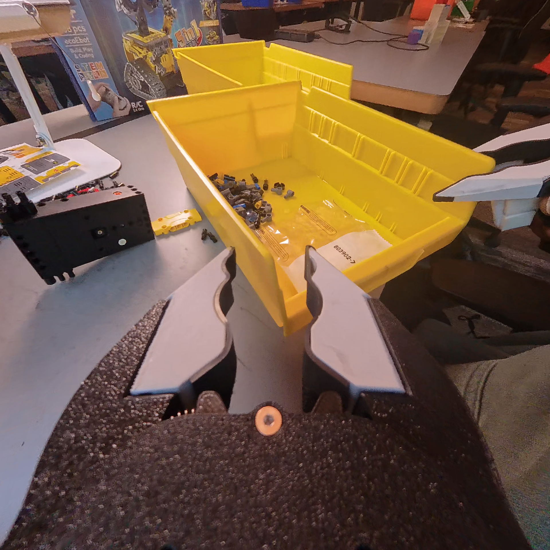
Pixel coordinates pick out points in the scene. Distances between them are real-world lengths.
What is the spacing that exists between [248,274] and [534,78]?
1.418 meters

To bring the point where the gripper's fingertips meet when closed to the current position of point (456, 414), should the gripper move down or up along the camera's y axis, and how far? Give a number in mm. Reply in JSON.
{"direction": "down", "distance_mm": 49}

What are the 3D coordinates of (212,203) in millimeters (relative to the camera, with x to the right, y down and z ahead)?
(-52, -59, 190)

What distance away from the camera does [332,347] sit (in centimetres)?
7.4

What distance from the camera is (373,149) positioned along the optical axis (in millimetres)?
266

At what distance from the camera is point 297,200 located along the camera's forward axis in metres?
0.314

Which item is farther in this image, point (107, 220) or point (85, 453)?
point (107, 220)

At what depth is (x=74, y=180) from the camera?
0.338m

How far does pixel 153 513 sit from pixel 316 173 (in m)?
0.382

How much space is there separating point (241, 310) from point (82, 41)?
563 millimetres

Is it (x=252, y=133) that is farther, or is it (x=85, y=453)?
(x=252, y=133)

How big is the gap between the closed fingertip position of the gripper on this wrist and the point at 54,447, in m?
0.124

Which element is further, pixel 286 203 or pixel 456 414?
pixel 286 203

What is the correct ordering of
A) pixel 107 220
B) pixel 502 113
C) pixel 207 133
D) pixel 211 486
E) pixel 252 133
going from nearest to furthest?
pixel 211 486 → pixel 107 220 → pixel 207 133 → pixel 252 133 → pixel 502 113

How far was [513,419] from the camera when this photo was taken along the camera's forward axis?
15.5cm

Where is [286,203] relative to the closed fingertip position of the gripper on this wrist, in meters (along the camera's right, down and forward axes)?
(0.015, -0.081, 0.157)

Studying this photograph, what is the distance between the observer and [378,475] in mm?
44

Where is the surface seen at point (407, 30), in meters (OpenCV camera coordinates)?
(0.572, -1.057, 0.998)

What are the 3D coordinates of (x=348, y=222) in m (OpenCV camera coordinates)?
(0.091, -0.065, 0.286)

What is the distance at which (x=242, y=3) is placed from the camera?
2258 millimetres

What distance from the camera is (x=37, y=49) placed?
4.093 feet

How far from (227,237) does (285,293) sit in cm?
7.5

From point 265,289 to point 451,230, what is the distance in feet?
0.592

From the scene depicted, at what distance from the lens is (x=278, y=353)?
7.52 inches

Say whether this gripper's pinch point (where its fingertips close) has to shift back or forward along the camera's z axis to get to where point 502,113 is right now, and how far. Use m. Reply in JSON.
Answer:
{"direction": "forward", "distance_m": 0.833}

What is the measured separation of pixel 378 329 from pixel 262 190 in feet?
0.927

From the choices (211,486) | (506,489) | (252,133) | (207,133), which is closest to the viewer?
(211,486)
